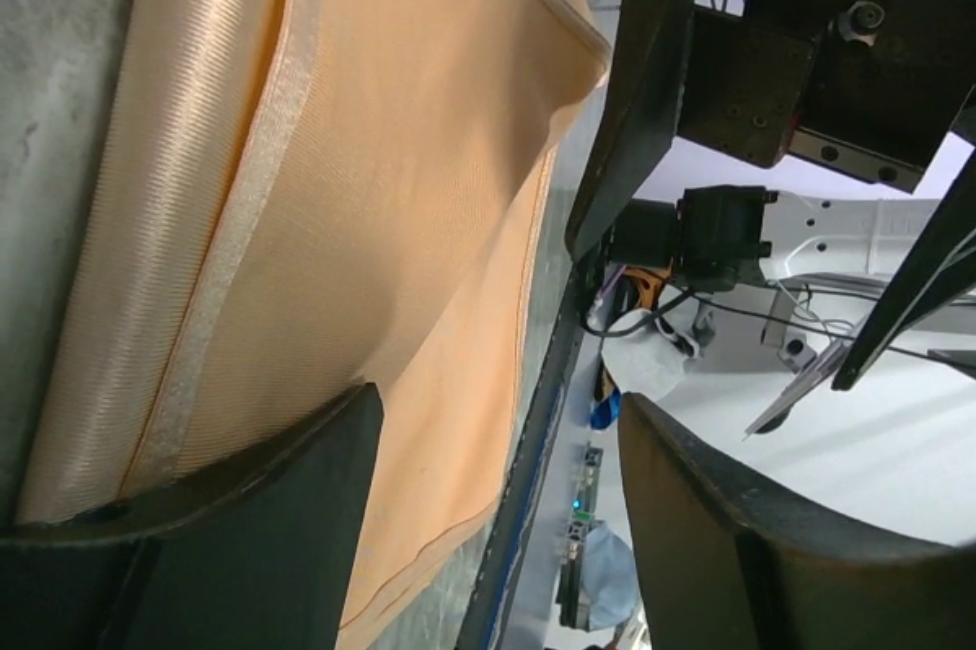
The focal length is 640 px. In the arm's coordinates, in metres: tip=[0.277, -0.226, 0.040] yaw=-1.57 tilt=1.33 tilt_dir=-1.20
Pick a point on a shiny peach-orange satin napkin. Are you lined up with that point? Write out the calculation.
Shiny peach-orange satin napkin: at (346, 105)
Where the gripper would land if it went straight down: (368, 382)
Gap right in the picture ≈ 0.002 m
Gap up in the picture ≈ 0.065 m
Picture right, in the arm's axes = (cos(yaw), sin(yaw)) = (cos(-1.57), sin(-1.57)) = (0.001, -1.000)
Picture up, in the arm's axes = (-sin(yaw), cos(yaw)) = (1.000, 0.001)
Move = gap right * picture right + gap up * picture up = 0.002 * (0.001, -1.000) + 0.065 * (1.000, 0.001) = (0.065, -0.002) m
Goal = tip + move = (0.277, -0.226) + (0.065, -0.002) = (0.342, -0.228) m
Distance to move = sqrt(0.065^2 + (-0.002)^2) = 0.065 m
Lined up (within 0.02 m)? 0.065 >= 0.02, so no
